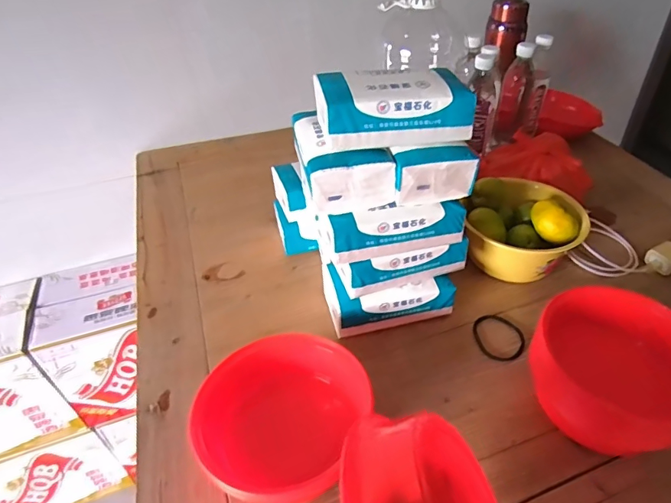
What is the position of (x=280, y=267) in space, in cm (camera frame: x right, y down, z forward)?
(-8.1, 2.5, 70.5)

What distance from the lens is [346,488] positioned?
0.295 m

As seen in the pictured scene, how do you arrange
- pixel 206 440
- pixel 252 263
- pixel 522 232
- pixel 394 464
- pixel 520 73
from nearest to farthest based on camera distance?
pixel 394 464 → pixel 206 440 → pixel 522 232 → pixel 252 263 → pixel 520 73

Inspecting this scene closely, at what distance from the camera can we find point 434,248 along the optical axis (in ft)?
1.801

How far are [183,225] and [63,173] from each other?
0.448 metres

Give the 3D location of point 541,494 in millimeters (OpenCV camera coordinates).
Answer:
(201, 238, 430)

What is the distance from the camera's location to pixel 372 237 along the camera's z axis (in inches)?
19.84

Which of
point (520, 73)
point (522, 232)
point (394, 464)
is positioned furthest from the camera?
point (520, 73)

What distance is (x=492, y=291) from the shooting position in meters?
0.642

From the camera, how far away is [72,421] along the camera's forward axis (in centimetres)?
112.4

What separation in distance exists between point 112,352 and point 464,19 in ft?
5.681

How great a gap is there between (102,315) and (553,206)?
911 mm

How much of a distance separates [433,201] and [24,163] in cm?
93.5

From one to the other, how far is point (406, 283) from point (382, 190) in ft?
0.452

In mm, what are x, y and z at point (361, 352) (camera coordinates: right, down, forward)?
(34, 126, 568)

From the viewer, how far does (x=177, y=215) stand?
2.682 feet

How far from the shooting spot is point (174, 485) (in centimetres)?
46.9

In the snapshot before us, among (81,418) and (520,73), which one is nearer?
(520,73)

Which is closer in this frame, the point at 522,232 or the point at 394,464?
the point at 394,464

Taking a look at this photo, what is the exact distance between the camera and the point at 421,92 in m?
0.459

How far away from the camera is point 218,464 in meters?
0.423

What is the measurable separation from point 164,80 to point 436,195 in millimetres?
791

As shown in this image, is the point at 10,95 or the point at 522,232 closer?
the point at 522,232
